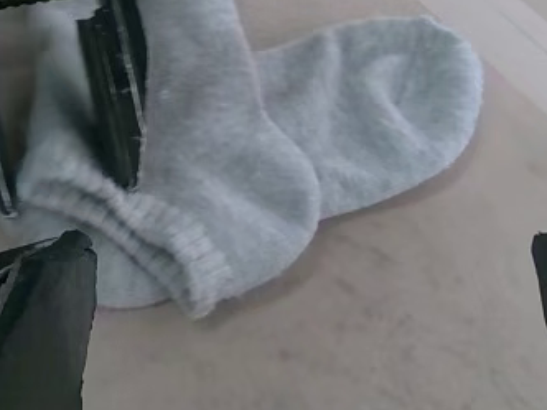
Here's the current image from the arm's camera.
Judging by eye, the point at (x=312, y=196) is twenty-one centimetres from the camera.
The direct distance between the point at (x=544, y=241) and the point at (x=139, y=402) works out to eleven centimetres.
How much farther the point at (x=42, y=144) is than the point at (x=544, y=241) from the camera: eight centimetres.
Judging by eye, the point at (x=483, y=65) is twenty-eight centimetres from the camera.
